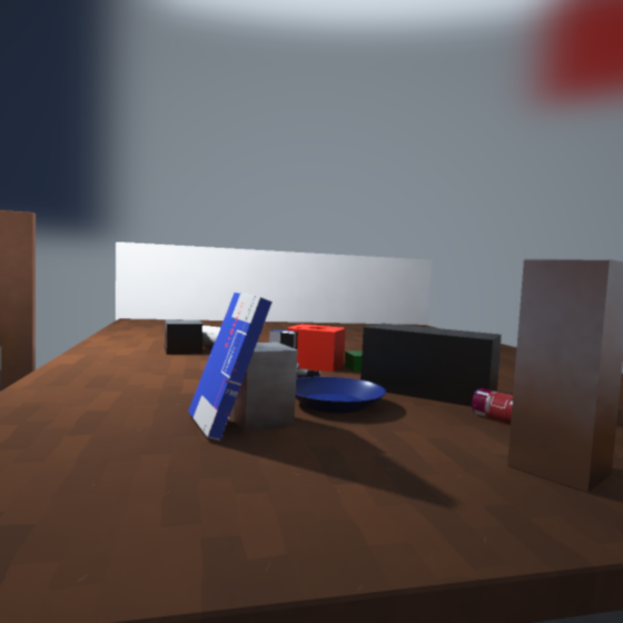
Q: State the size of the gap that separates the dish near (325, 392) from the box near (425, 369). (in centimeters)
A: 4 cm
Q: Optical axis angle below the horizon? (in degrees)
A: 4°
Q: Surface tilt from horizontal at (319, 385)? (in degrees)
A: 40°
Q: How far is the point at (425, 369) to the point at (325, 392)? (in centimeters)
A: 14 cm
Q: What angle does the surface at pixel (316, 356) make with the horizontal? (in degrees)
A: 90°
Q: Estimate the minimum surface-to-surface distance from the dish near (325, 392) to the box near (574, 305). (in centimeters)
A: 17 cm
